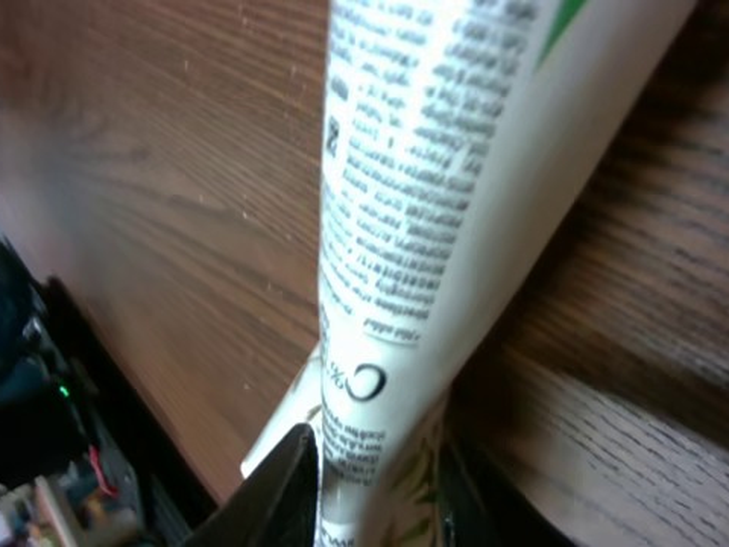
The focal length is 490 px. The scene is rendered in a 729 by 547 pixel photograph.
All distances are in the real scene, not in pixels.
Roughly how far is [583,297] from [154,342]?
0.860 feet

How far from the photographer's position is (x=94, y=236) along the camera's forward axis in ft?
1.06

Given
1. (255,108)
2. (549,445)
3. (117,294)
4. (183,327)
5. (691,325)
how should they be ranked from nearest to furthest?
(691,325)
(549,445)
(255,108)
(183,327)
(117,294)

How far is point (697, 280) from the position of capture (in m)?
0.08

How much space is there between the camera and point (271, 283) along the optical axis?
0.580 ft

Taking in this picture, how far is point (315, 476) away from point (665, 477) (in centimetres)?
6.6

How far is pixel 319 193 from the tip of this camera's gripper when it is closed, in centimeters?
7.7

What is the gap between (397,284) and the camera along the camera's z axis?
0.222 ft

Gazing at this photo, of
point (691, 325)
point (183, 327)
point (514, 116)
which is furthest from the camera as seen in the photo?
point (183, 327)

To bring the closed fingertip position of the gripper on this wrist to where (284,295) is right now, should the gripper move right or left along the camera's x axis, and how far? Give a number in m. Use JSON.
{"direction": "left", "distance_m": 0.030}

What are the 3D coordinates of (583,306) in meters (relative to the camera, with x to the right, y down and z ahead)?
(0.043, 0.006, 0.094)

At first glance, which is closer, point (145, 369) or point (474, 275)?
point (474, 275)

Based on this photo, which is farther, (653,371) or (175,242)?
(175,242)

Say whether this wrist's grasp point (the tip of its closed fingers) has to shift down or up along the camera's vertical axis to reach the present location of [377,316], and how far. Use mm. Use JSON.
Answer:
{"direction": "up", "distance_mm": 28}

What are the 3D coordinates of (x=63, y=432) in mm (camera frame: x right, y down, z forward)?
(-211, 111, 347)

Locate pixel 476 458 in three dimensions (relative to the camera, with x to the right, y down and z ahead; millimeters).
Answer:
(18, 29, 77)

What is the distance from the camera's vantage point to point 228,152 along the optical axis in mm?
174

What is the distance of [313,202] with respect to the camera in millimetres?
147

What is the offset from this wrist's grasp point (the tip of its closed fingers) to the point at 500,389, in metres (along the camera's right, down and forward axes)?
(0.030, -0.007, 0.020)

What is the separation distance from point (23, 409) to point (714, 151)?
400mm

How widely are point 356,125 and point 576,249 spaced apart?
5.3 cm

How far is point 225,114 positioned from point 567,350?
13.3 centimetres

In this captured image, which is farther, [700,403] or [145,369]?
[145,369]

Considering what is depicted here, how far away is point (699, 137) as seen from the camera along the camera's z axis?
0.07 m

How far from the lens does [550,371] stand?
0.10m

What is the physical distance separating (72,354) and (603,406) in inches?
15.62

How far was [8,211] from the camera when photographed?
0.55 m
